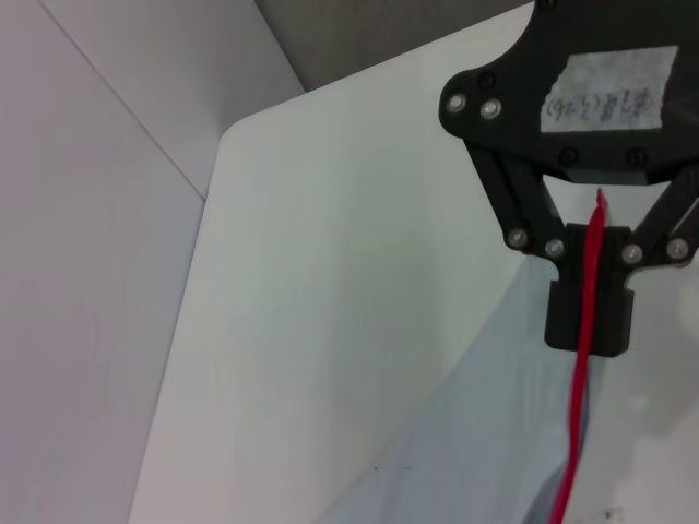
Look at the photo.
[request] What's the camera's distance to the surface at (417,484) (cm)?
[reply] Roughly 37.4 cm from the viewpoint.
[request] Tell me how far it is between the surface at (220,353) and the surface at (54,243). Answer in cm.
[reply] Straight line: 14.2 cm.
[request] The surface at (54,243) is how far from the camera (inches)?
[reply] 17.8 in.
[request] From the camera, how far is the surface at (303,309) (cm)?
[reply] Looks like 49.0 cm.
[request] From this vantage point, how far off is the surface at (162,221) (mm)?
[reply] The camera is 564 mm from the surface at (162,221).
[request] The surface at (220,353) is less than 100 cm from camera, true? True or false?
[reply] True
